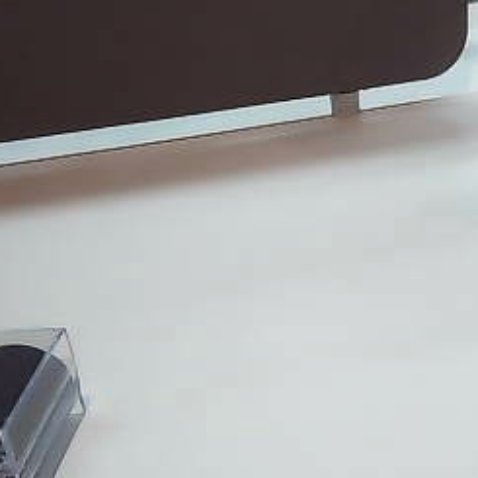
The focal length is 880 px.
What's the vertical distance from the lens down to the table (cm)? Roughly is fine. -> 23
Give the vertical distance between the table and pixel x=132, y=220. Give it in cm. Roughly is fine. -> 0
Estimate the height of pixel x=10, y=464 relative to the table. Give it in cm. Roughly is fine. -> 3
